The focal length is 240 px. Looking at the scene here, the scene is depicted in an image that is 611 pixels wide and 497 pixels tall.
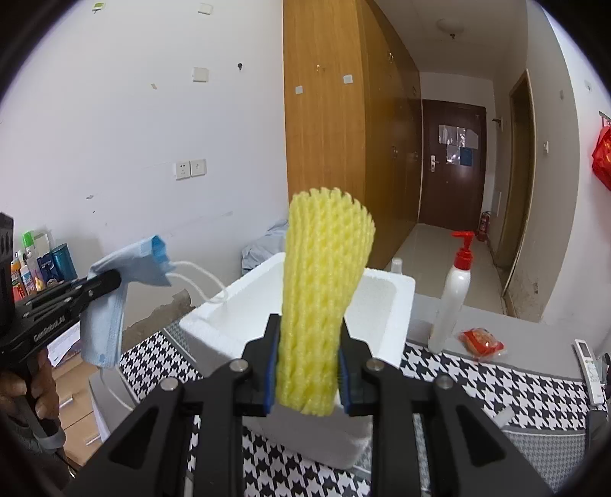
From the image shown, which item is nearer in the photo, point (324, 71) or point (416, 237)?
point (324, 71)

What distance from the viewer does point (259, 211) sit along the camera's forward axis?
1475mm

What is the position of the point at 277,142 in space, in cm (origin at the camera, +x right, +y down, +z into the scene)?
(-19.2, -79.9, 144.0)

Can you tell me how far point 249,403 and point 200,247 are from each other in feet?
4.098

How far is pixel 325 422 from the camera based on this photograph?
0.133 m

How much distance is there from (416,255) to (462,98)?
2.621 m

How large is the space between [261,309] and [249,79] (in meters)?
1.448

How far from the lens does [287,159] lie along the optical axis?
61.38 inches

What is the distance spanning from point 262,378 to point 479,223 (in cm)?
392.4

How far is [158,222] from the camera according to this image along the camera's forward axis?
93.8 centimetres

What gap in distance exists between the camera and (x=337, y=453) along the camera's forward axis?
155 millimetres

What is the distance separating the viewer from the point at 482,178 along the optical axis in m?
2.615

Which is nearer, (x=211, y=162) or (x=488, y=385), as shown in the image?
(x=488, y=385)

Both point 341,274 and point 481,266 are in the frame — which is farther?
point 481,266

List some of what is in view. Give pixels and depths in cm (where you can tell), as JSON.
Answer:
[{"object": "black-and-white houndstooth tablecloth", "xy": [497, 386]}, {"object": "small red packet", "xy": [481, 340], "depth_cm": 30.1}, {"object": "yellow foam fruit-net sleeve", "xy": [321, 306]}]

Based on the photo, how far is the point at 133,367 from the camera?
0.970 feet

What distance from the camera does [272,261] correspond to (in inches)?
11.53

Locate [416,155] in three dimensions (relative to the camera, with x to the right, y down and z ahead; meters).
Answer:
(1.483, -1.419, 2.680)
